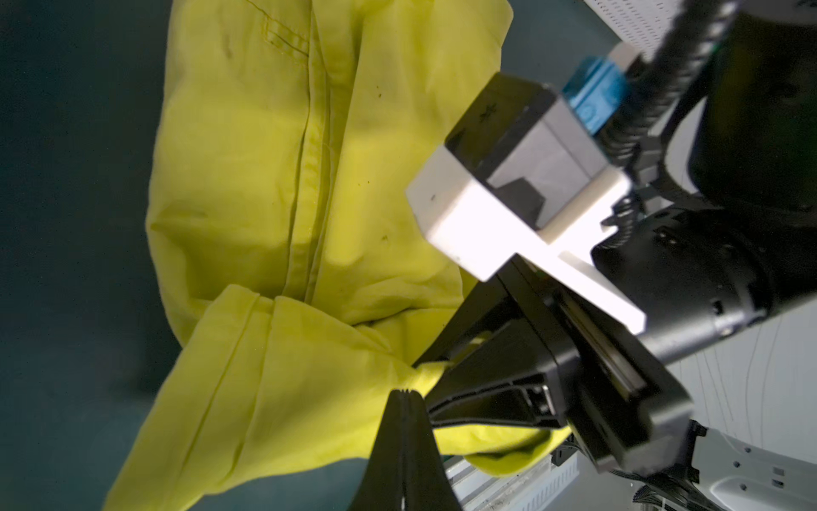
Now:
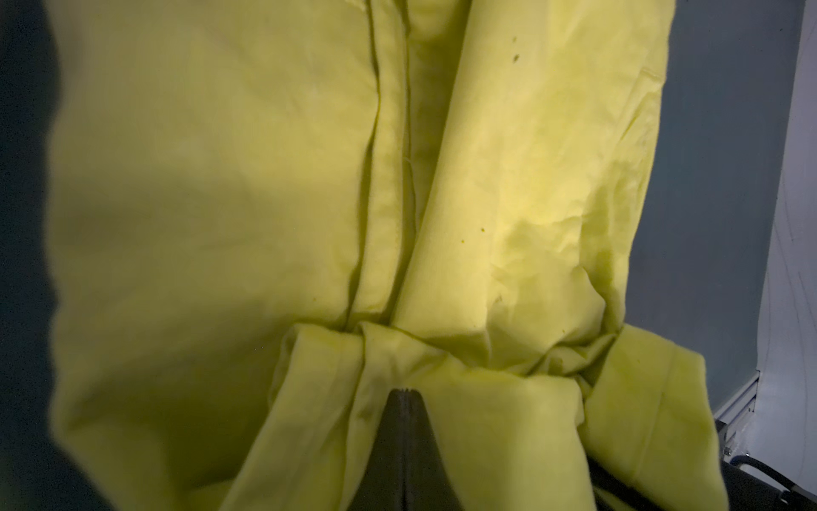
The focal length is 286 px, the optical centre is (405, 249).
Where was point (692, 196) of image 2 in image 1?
hidden
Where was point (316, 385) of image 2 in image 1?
[293, 265]
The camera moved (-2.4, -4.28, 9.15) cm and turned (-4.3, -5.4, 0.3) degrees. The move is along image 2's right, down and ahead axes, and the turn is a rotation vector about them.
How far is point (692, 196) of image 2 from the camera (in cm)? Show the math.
Same point in image 1: hidden, so can't triangulate
Depth ≈ 26.4 cm
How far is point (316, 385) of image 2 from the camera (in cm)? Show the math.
Same point in image 1: (293, 265)
Lens distortion: small, but non-square pixels can throw off triangulation
Depth ≈ 8.8 cm
